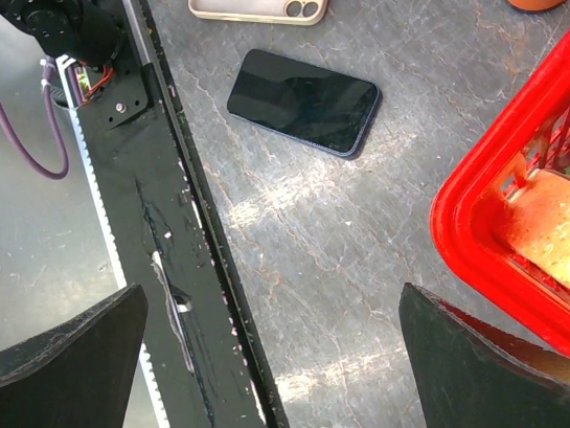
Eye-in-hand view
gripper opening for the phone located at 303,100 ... 6.9 centimeters
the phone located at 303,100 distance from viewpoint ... 42.8 centimeters
